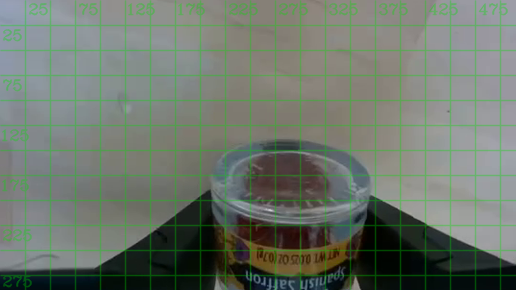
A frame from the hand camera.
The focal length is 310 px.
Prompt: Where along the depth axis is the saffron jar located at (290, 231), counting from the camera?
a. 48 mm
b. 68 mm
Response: b

